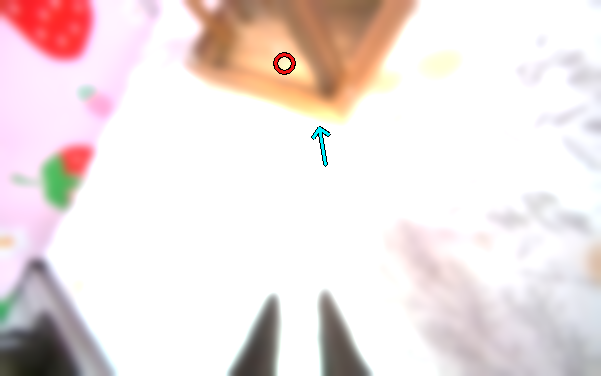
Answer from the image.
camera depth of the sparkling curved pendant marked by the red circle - 28 cm.
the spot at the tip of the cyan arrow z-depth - 22 cm.
